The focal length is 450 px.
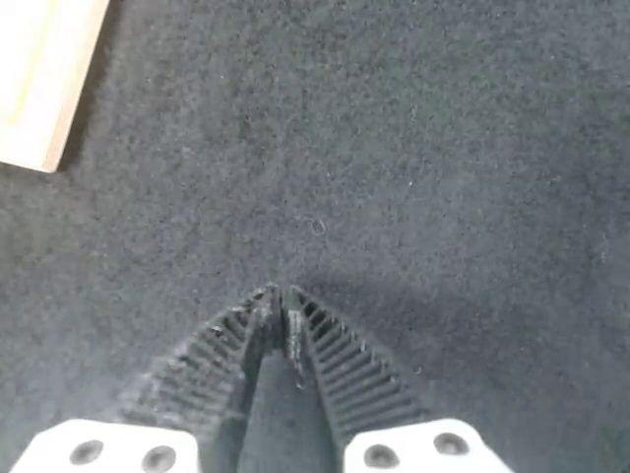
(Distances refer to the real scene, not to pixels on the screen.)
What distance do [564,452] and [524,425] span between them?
0.61 inches

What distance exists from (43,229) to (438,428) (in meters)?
0.126

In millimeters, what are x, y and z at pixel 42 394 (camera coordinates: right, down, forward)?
(-81, 50, 136)

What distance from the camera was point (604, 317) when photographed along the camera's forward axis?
0.470 ft

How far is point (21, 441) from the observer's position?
0.134 m

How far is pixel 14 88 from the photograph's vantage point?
0.136 meters

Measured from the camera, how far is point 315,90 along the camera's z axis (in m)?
0.145

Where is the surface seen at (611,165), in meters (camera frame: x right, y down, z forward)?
(0.099, -0.021, 0.146)

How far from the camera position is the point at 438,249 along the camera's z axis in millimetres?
143

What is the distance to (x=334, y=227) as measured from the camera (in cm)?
14.3

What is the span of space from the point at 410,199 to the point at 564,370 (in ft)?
0.238

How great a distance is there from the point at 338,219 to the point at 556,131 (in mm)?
77

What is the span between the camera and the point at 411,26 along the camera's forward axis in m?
0.148

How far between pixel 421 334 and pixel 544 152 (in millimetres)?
71

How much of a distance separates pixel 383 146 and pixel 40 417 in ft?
0.443

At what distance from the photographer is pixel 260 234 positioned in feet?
0.466

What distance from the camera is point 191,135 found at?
0.143m

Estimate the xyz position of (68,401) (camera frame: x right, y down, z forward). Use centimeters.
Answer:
(-7.3, 5.2, 13.7)
